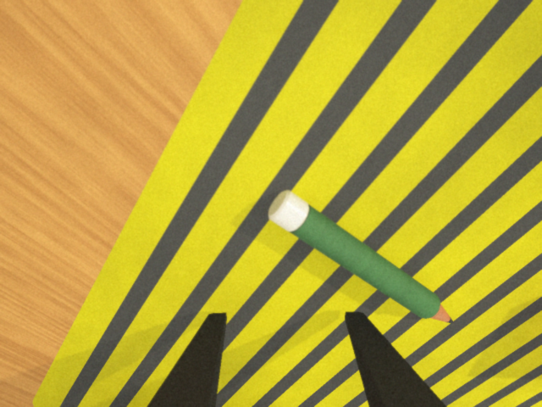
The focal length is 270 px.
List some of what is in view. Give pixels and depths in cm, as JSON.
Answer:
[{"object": "marker", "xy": [355, 255], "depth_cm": 9.9}]

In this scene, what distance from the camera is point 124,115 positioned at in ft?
0.288

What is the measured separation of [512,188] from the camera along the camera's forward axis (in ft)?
0.338

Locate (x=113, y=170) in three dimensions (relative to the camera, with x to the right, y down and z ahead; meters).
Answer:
(-0.057, -0.012, 0.095)

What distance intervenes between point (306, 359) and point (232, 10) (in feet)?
0.510

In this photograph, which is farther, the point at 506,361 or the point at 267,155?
the point at 506,361

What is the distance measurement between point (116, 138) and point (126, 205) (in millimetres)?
25

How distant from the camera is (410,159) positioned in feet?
0.318

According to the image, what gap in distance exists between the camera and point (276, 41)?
8.0 cm

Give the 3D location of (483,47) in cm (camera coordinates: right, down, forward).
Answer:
(6.6, -4.9, 8.2)

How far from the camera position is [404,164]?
0.098 metres

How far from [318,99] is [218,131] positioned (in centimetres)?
3.5

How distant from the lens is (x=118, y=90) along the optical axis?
0.084 m

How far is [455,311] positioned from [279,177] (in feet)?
0.366

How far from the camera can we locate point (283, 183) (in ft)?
0.325

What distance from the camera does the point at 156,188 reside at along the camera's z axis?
9.8cm

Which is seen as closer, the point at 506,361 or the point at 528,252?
the point at 528,252
